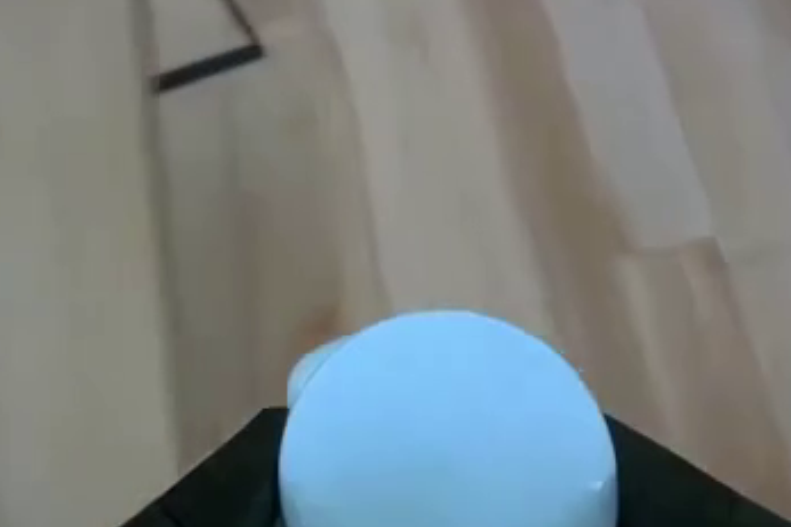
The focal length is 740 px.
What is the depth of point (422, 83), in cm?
39.3
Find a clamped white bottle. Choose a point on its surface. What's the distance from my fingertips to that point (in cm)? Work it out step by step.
Where the fingertips would meet: at (417, 445), depth ≈ 11.0 cm
Clamped white bottle: at (445, 482), depth ≈ 8.4 cm
Forward = object depth - fingertip depth = 8.4 - 11.0 = -2.6 cm
Right of the fingertips ≈ 0.1 cm
Down from the fingertips ≈ 0.0 cm
Distance = √(forward² + right² + down²) = √((-2.6)² + 0.1² + 0.0²) = 2.6 cm
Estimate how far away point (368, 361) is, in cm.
8.8
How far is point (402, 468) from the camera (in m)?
0.09
